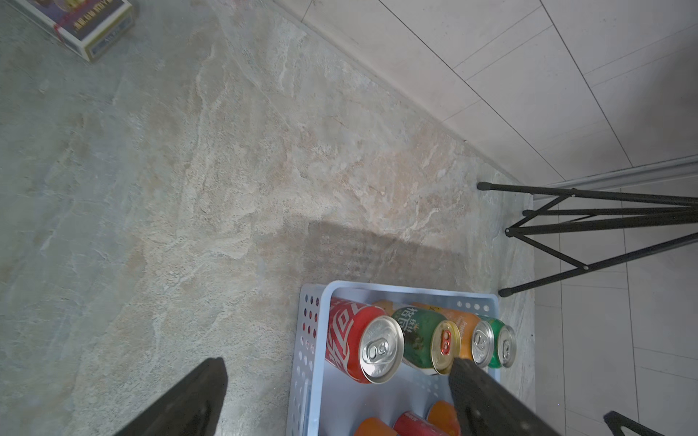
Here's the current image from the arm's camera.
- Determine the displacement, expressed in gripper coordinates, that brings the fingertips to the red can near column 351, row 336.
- 1.1 centimetres to the right, 8.3 centimetres down, 8.5 centimetres forward
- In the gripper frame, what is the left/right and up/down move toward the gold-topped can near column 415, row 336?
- 8.2 centimetres to the right, 12.8 centimetres down
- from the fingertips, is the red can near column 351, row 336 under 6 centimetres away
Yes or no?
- no
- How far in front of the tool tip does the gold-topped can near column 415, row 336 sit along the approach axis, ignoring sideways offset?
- 12.2 centimetres
